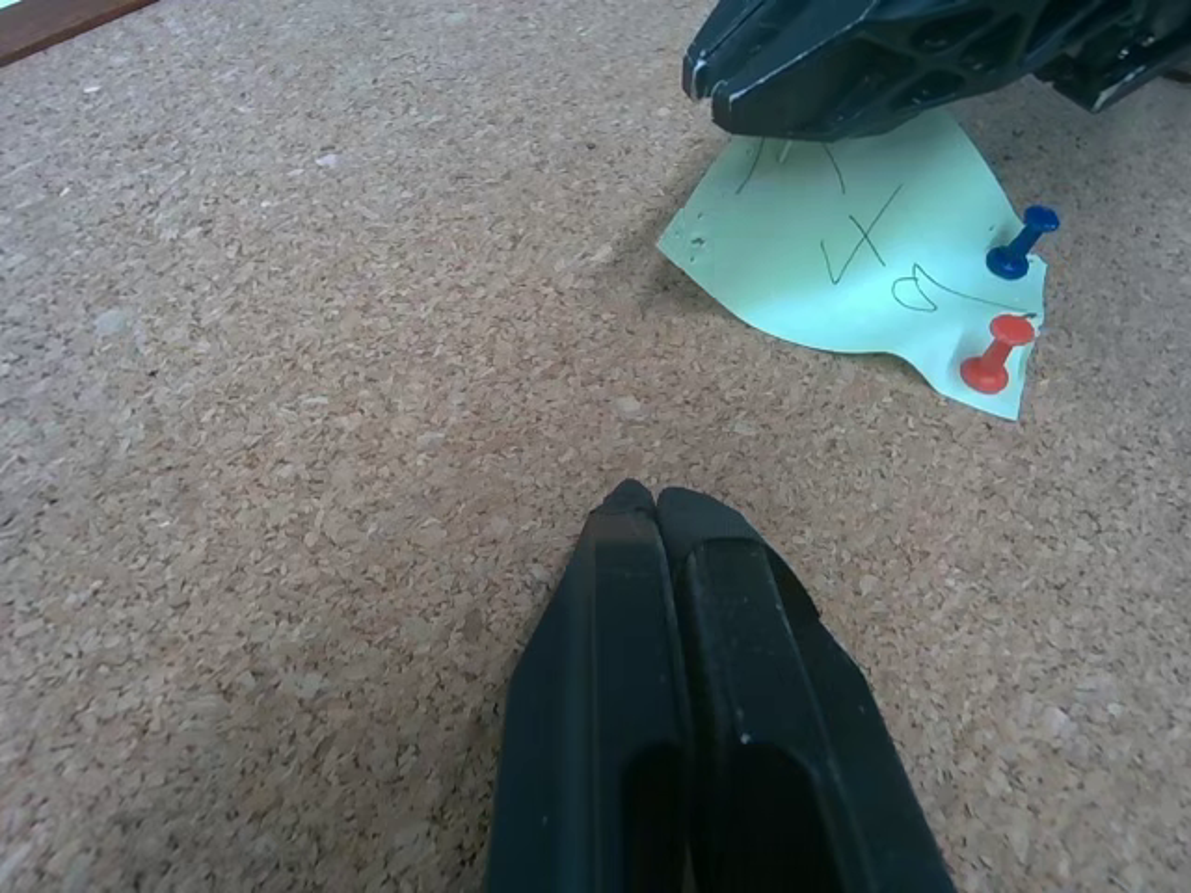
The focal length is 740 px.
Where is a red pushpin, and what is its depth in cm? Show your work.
Position in the image: (981, 373)
Edge pixels: (974, 387), (1024, 318)
Span in the image = √((1024 − 974)² + (387 − 318)²) = 85 px
True span ≈ 1.4 cm
Depth = focal length × true span / span in the image = 740 × 1.4 / 85 = 12.2 cm
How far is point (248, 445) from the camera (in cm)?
10.9
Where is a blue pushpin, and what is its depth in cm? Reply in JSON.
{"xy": [1007, 259], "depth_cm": 14.2}
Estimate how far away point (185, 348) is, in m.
0.12
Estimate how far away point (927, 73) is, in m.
0.10
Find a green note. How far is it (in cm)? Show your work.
Position in the image: (849, 246)
Edge pixels: (709, 170), (1042, 289)
Span in the image = √((1042 − 709)² + (289 − 170)²) = 354 px
True span ≈ 6.9 cm
Depth = focal length × true span / span in the image = 740 × 6.9 / 354 = 14.4 cm
